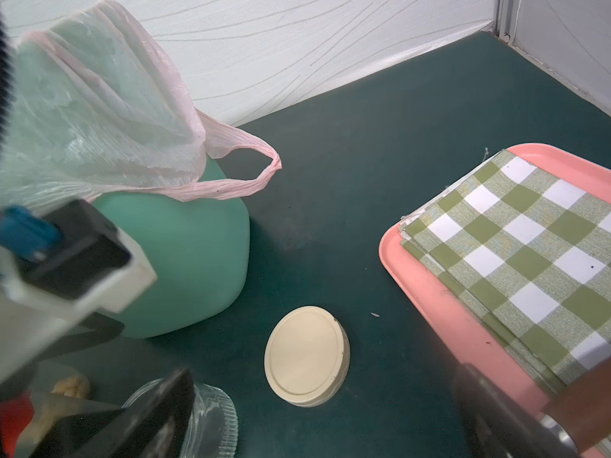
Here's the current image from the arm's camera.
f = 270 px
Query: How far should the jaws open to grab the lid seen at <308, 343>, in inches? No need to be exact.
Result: Just about 3 in.
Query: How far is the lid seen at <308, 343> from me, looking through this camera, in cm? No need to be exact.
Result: Its depth is about 25 cm.
